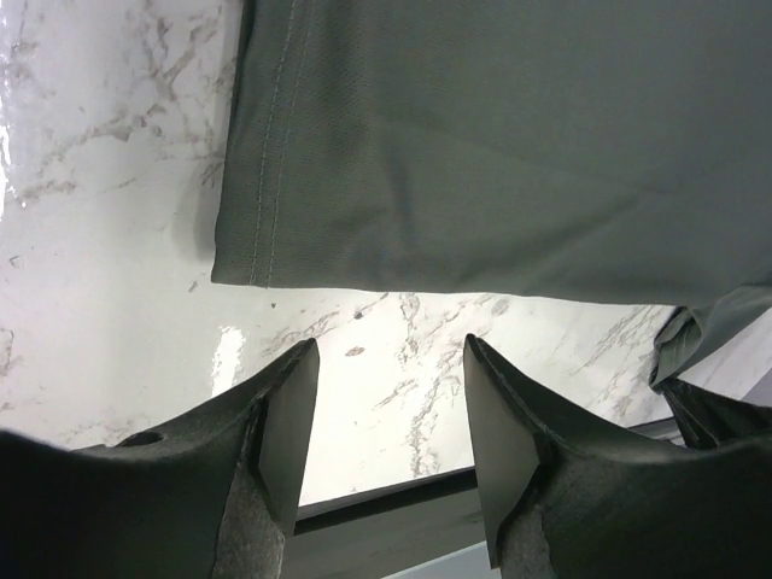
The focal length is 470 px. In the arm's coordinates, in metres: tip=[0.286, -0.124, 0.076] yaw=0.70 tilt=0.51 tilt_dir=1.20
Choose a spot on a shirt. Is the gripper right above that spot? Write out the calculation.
Shirt: at (483, 145)
Going straight down, the gripper lands at: (316, 247)
Error right in the image: about 0.079 m
Error up in the image: about 0.032 m
Image right, in the arm's axes = (cos(yaw), sin(yaw)) = (cos(0.70), sin(0.70)) = (0.765, 0.644)
Image up, in the arm's axes = (-sin(yaw), cos(yaw)) = (-0.644, 0.765)
Move = error right * image right + error up * image up = 0.079 * (0.765, 0.644) + 0.032 * (-0.644, 0.765) = (0.040, 0.075) m
Goal = tip + move = (0.286, -0.124) + (0.040, 0.075) = (0.326, -0.049) m
Distance to move = sqrt(0.040^2 + 0.075^2) = 0.085 m
Lined up (within 0.02 m)? 0.085 >= 0.02, so no
